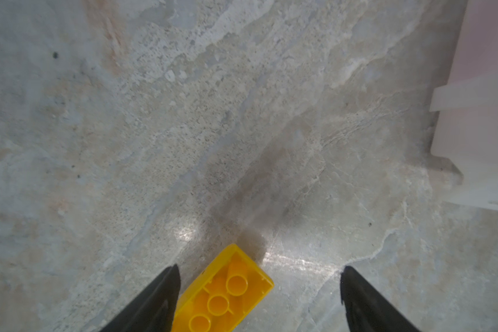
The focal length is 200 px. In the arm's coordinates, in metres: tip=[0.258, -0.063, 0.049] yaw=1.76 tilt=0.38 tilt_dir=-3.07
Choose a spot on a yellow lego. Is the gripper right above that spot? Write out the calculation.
Yellow lego: pixel (232, 286)
Going straight down, the gripper lands at: (255, 237)
Error right in the picture ≈ -0.015 m
Error up in the picture ≈ -0.018 m
Picture right, in the arm's axes = (cos(yaw), sin(yaw)) = (cos(1.76), sin(1.76)) = (-0.188, 0.982)
Picture up, in the arm's axes = (-sin(yaw), cos(yaw)) = (-0.982, -0.188)
Move = error right × picture right + error up × picture up = -0.015 × (-0.188, 0.982) + (-0.018) × (-0.982, -0.188) = (0.020, -0.011) m
Goal = tip + move = (0.258, -0.063) + (0.020, -0.011) = (0.278, -0.074) m
Distance to move = √(0.020² + (-0.011)²) = 0.023 m
Lined up (within 0.02 m)? 0.023 ≥ 0.02, so no
